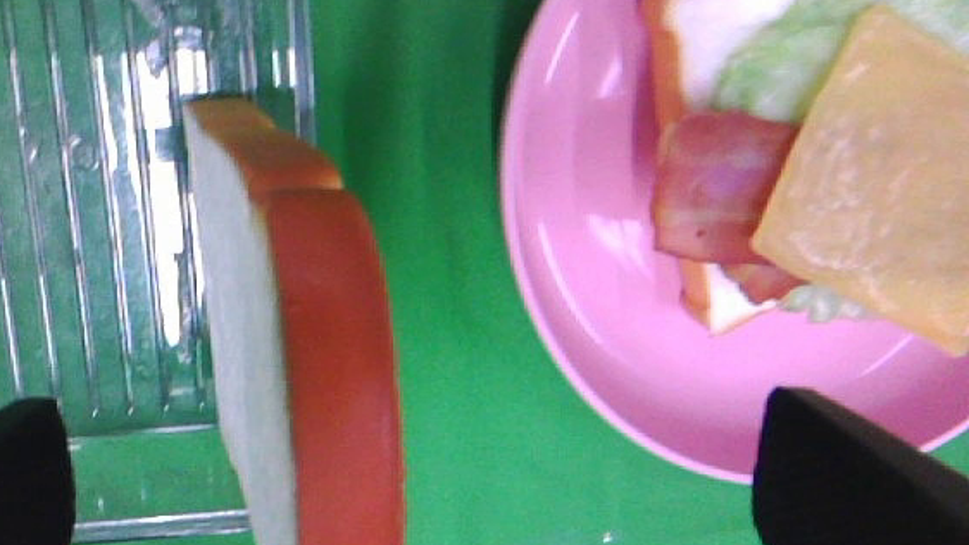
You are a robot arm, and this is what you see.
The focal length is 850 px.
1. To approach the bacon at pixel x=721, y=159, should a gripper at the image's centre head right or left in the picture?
right
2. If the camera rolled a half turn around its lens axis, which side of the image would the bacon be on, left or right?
left
